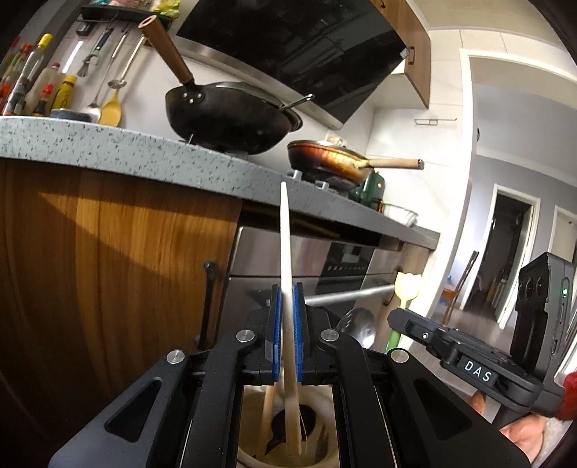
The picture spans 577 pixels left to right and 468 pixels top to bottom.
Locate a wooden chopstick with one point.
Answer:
(287, 273)

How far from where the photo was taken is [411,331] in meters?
0.146

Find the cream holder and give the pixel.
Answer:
(251, 461)

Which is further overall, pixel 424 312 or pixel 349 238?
pixel 424 312

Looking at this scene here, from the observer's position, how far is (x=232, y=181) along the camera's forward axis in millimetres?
251

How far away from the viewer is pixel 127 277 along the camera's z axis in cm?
22.3

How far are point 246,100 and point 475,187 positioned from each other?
3792 mm

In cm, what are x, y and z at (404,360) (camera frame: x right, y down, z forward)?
(4.1, 4.4, 6.3)

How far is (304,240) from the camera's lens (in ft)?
1.285

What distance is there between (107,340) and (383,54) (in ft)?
4.345

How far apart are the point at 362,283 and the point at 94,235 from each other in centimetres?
58.9

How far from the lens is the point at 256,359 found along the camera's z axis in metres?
0.070

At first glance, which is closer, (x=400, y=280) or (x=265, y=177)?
(x=400, y=280)

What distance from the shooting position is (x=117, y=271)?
8.38 inches

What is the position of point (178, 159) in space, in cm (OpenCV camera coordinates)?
(-11.3, -7.7, 20.5)

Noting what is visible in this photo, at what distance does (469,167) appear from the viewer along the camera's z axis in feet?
2.704

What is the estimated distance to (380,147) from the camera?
1.254 metres

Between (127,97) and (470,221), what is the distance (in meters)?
4.002

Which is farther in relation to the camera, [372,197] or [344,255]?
[372,197]
